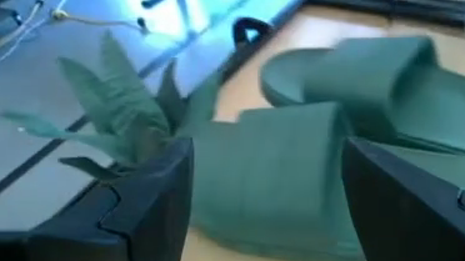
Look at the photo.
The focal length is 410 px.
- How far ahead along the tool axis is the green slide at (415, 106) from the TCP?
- 193 mm
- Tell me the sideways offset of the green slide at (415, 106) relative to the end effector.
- right 140 mm
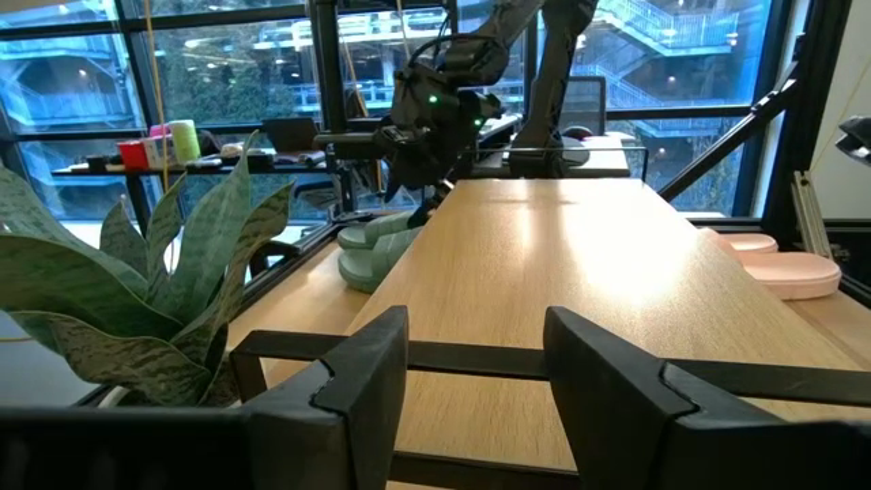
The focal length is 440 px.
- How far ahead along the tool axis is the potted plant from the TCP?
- 101 mm
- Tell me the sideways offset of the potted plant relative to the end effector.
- left 169 mm
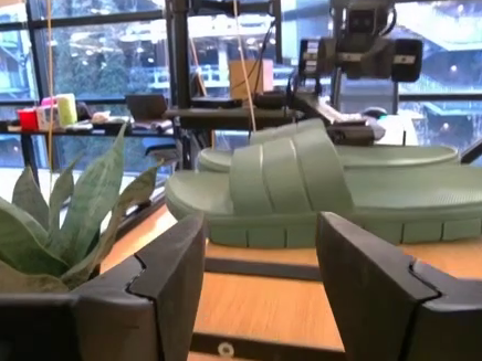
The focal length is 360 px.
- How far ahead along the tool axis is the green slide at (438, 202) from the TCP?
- 117 mm
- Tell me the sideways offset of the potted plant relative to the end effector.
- left 147 mm
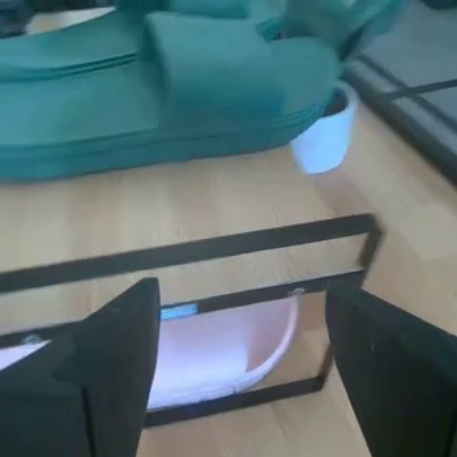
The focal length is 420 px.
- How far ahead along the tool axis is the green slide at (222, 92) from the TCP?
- 166 mm
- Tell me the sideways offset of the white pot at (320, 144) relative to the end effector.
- right 111 mm
